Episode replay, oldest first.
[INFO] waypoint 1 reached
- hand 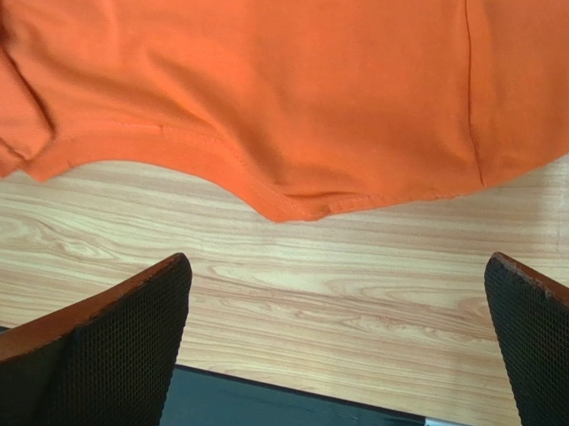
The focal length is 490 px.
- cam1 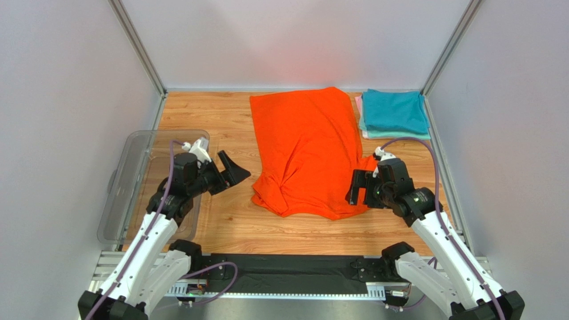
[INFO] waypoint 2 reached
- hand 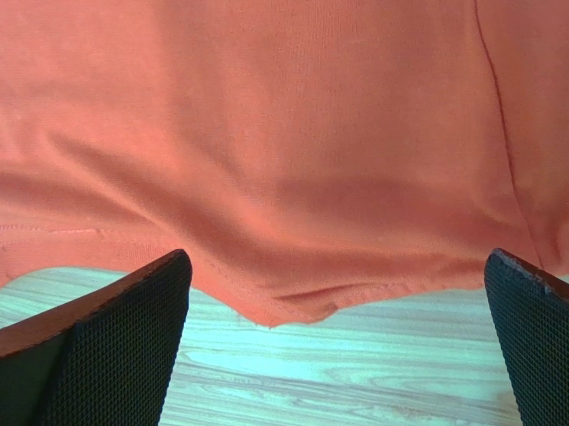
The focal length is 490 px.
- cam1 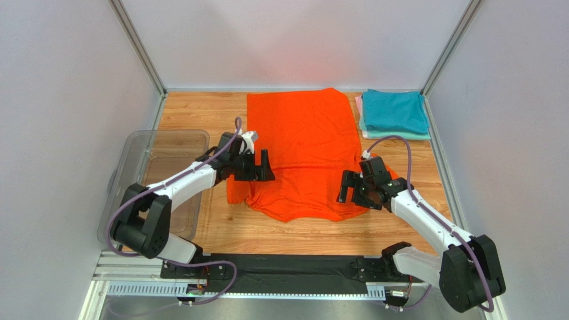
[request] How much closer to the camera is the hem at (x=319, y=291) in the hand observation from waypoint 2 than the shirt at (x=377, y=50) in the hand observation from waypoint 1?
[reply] 4.1 cm
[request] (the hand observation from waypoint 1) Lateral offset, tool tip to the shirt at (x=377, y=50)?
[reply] right: 1.8 cm
